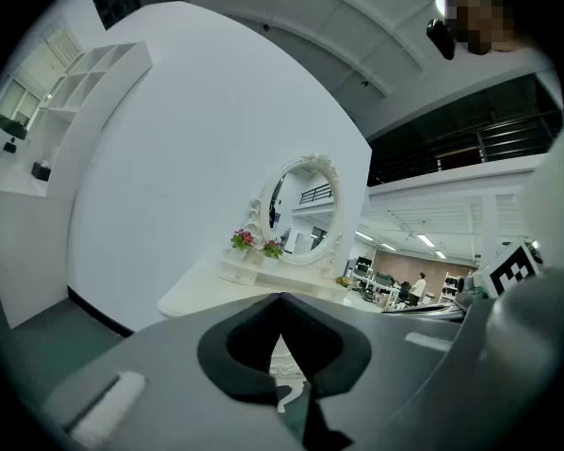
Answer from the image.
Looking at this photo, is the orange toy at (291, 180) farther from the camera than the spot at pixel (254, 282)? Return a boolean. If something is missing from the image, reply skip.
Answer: skip
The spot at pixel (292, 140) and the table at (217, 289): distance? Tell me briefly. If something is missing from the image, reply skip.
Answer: About 0.888 metres.
